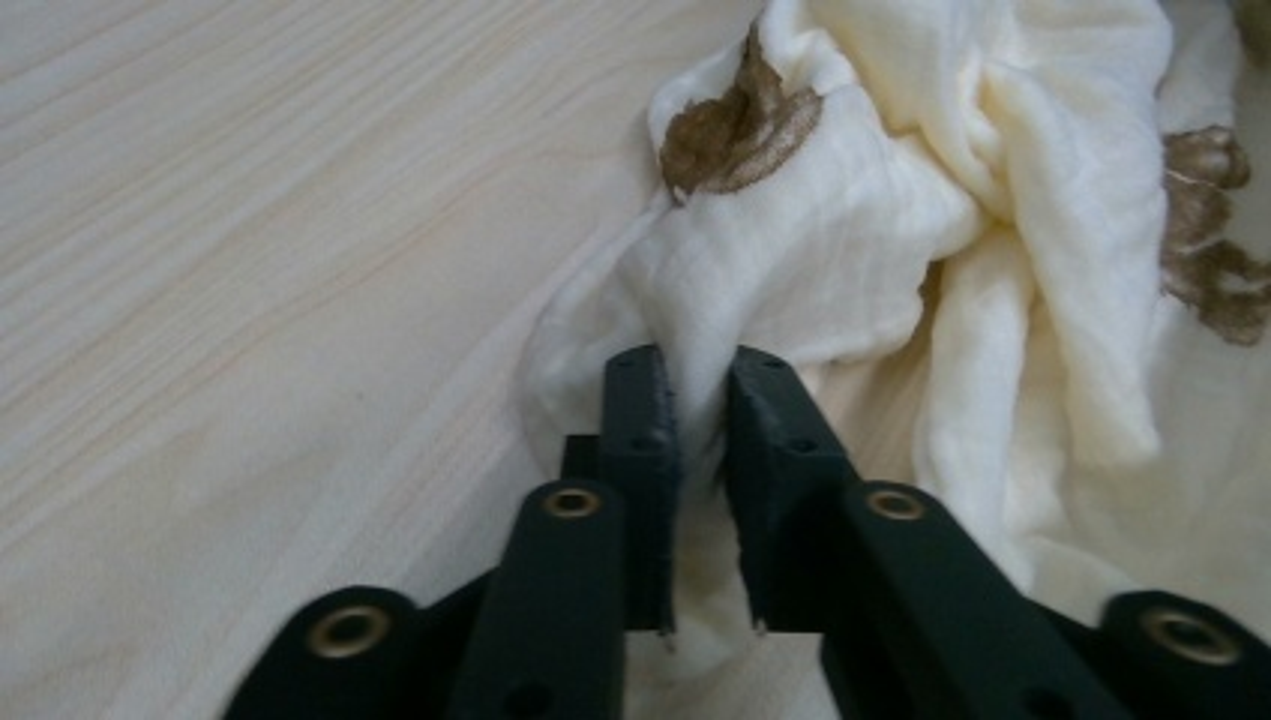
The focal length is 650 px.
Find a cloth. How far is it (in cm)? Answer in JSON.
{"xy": [897, 232], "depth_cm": 9.7}
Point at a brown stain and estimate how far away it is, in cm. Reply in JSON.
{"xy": [735, 136], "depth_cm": 9.9}
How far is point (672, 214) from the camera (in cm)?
9.9
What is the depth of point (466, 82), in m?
0.16
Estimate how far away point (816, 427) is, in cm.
7.8
